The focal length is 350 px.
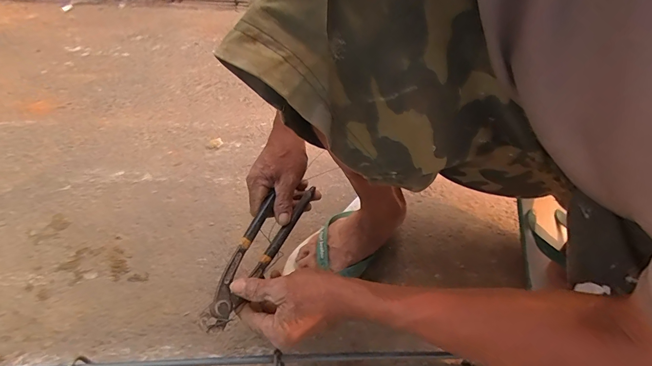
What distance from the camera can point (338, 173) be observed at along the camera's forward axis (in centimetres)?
70.4

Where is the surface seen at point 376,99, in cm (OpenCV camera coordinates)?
(4.1, -6.8, 28.5)

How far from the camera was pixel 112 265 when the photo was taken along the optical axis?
555mm

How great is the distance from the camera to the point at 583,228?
30.9 centimetres

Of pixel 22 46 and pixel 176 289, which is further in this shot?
pixel 22 46

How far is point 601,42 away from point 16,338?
2.308ft

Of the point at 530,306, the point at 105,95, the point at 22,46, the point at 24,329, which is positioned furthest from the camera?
the point at 22,46

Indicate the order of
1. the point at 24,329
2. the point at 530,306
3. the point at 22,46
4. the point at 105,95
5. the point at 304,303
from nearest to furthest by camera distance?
1. the point at 530,306
2. the point at 304,303
3. the point at 24,329
4. the point at 105,95
5. the point at 22,46

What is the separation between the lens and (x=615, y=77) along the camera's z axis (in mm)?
183

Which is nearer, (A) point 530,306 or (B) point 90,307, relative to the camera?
(A) point 530,306

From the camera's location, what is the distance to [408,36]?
0.237 meters

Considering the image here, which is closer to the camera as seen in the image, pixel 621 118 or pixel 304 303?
pixel 621 118

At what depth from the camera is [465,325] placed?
0.298m

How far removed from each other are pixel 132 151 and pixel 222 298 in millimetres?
486

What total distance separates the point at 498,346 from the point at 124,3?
1.550m

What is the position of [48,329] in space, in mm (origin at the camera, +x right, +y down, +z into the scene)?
(-387, 205, 495)

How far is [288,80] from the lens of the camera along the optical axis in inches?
8.49

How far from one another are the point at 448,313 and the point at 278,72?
24.7 cm

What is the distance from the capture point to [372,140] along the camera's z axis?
333 mm

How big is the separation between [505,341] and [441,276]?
288mm

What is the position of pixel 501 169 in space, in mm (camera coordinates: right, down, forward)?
(193, -15, 390)

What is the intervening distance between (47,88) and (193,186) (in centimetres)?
54.4

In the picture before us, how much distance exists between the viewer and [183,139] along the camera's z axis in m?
0.761
